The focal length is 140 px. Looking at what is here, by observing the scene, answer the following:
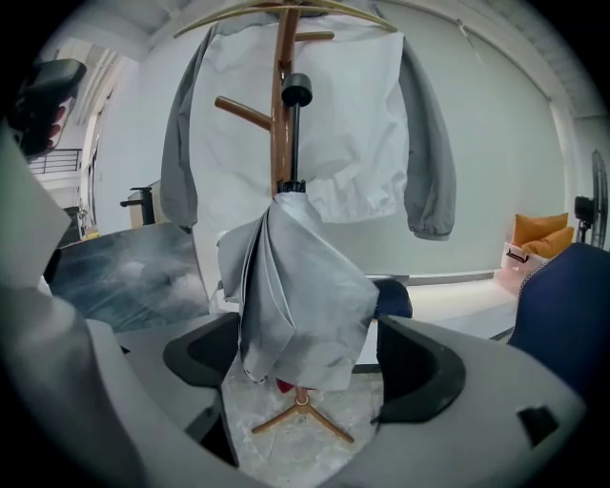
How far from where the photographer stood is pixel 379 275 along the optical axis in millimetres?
629

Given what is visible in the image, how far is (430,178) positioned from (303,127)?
217 millimetres

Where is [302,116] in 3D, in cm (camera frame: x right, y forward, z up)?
(-0.4, 17.1, 18.6)

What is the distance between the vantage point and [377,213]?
0.21m

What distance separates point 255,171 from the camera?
24.2cm

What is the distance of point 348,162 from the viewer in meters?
0.19

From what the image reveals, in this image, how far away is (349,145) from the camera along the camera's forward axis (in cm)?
17.7

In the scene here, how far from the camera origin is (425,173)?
0.611 feet

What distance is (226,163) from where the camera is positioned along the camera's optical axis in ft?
0.74

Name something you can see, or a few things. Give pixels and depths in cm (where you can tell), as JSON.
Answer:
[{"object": "wooden coat rack", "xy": [279, 114], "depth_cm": 14.2}, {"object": "grey folded umbrella", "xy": [299, 295]}]

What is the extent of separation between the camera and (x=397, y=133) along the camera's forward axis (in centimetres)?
14.8

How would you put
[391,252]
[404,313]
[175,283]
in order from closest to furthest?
[175,283] → [404,313] → [391,252]

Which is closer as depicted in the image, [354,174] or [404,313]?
[354,174]

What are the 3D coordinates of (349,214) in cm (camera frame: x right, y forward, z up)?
(6.9, 21.6, 4.5)

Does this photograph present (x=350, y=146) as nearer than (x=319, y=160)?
Yes

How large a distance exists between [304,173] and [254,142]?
0.376 ft

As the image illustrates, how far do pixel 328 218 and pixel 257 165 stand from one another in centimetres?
16.1

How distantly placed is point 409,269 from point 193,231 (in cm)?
98.6
